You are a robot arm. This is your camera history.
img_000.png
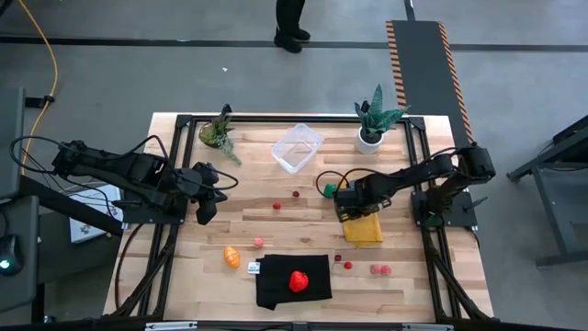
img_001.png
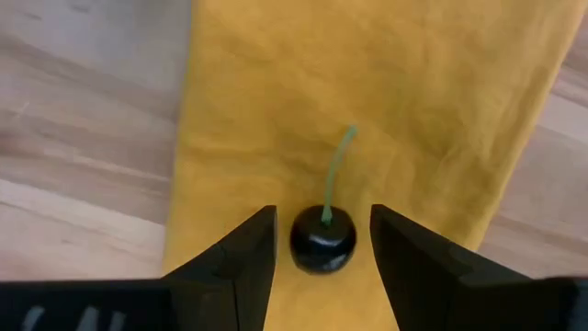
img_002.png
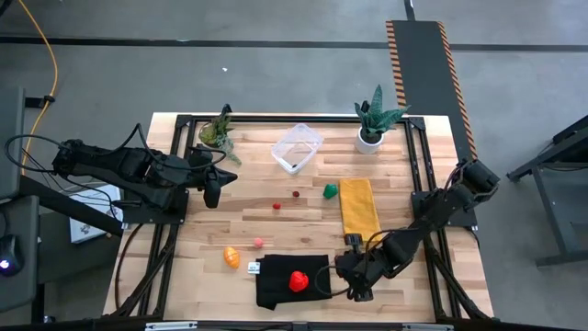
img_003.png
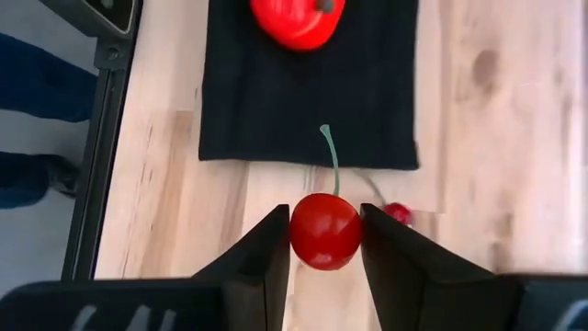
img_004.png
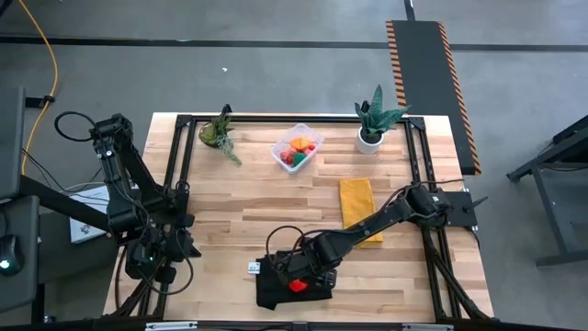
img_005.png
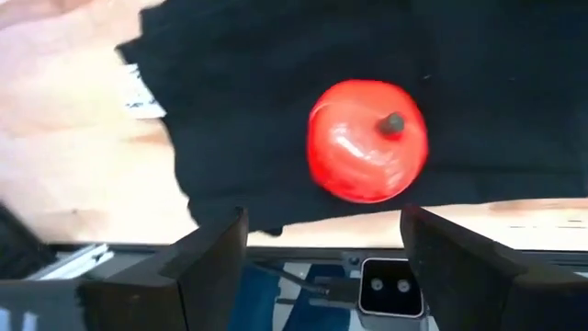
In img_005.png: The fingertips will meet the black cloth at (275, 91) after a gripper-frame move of 0.024 m left, 0.036 m up and 0.073 m forward.
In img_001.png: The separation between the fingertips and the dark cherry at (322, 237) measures 0.007 m.
